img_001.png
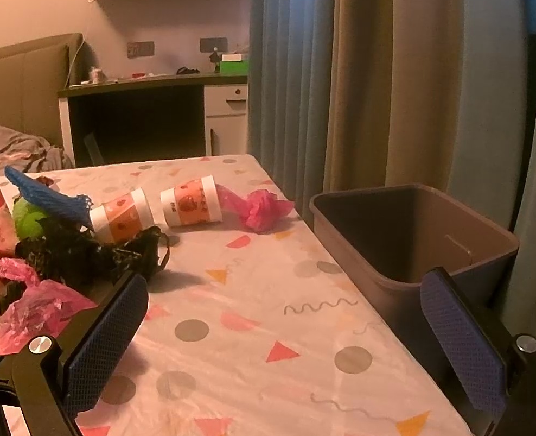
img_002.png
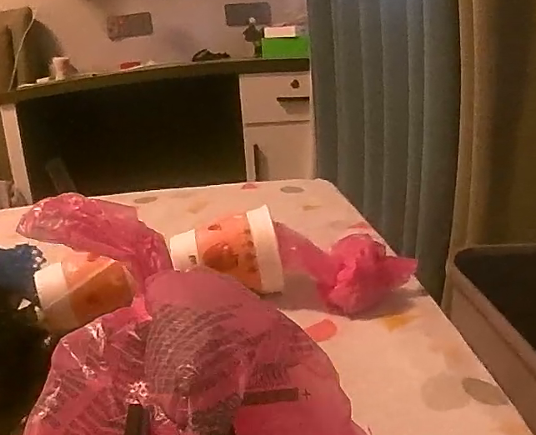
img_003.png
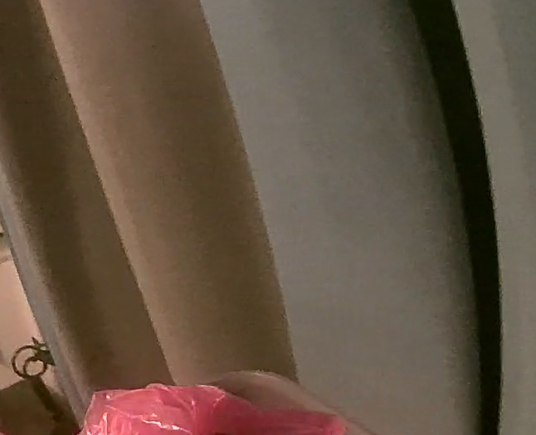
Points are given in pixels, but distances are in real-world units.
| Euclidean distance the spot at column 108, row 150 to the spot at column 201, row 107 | 76 mm. |
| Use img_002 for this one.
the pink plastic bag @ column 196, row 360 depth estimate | 112 mm. |
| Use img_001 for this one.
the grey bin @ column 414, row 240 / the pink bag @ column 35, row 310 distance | 550 mm. |
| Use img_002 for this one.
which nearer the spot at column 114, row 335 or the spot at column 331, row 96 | The spot at column 114, row 335. |
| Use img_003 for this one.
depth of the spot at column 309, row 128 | 211 mm. |
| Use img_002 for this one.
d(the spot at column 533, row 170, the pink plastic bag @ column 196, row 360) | 501 mm. |
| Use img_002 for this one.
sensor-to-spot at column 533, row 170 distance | 501 mm. |
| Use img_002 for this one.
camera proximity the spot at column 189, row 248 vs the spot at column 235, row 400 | The spot at column 235, row 400. |
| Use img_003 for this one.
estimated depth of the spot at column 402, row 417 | 214 mm. |
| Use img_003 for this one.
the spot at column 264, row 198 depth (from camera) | 264 mm. |
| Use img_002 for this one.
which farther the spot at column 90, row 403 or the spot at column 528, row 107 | The spot at column 528, row 107. |
